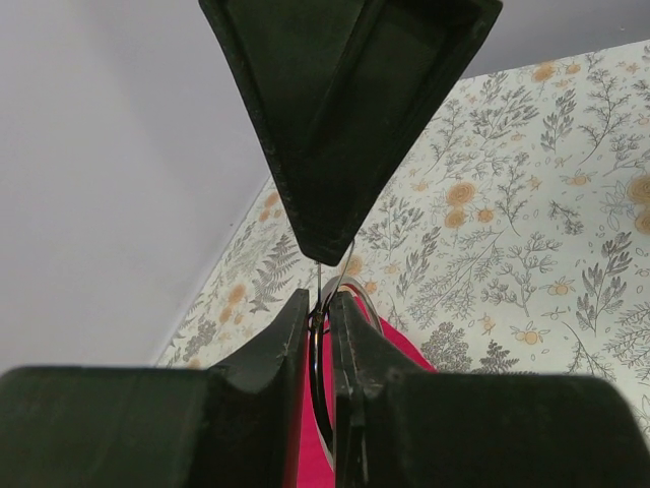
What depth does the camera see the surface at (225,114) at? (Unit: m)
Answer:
About 0.810 metres
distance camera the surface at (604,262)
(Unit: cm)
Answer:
About 38.0 centimetres
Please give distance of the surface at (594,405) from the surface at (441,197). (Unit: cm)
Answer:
About 54.0 centimetres
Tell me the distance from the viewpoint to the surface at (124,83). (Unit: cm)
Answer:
About 66.9 centimetres
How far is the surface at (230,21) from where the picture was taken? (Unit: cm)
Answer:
About 8.8 centimetres
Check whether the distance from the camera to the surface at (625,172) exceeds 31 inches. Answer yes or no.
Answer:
No
